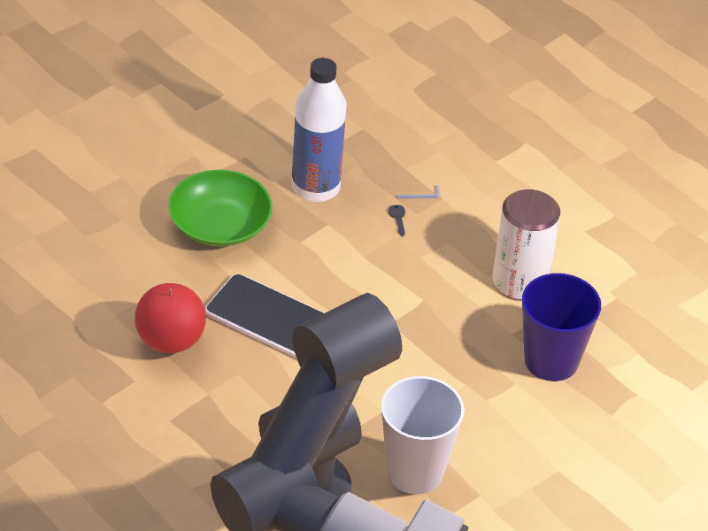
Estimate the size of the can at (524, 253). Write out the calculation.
True size ~ 13.3 cm
Edge pixels: (518, 299), (534, 189)
Size in the image = sqrt((534 - 518)**2 + (299 - 189)**2) = 111 px
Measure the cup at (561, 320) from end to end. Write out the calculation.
True size ~ 11.9 cm
Edge pixels: (561, 273), (561, 380)
Size in the image = 380 - 273 = 107 px
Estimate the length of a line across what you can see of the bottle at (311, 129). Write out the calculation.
True size ~ 5.7 cm
Edge pixels: (295, 128), (343, 131)
Size in the image = sqrt((343 - 295)**2 + (131 - 128)**2) = 48 px
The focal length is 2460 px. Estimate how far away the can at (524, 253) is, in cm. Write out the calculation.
Distance = focal length * true size / size in the image = 2460 * 13.3 / 111 = 294.8 cm
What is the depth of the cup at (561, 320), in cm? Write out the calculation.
Distance = focal length * true size / size in the image = 2460 * 11.9 / 107 = 273.6 cm
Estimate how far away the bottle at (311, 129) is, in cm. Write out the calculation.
Distance = focal length * true size / size in the image = 2460 * 5.7 / 48 = 292.1 cm
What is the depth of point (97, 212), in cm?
290.6
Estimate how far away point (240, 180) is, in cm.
292.5
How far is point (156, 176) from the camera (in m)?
2.95
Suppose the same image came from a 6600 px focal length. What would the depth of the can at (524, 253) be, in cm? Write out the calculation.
Distance = focal length * true size / size in the image = 6600 * 13.3 / 111 = 790.8 cm
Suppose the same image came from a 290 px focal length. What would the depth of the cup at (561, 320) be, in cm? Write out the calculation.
Distance = focal length * true size / size in the image = 290 * 11.9 / 107 = 32.3 cm
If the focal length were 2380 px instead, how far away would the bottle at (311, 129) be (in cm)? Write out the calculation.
Distance = focal length * true size / size in the image = 2380 * 5.7 / 48 = 282.6 cm
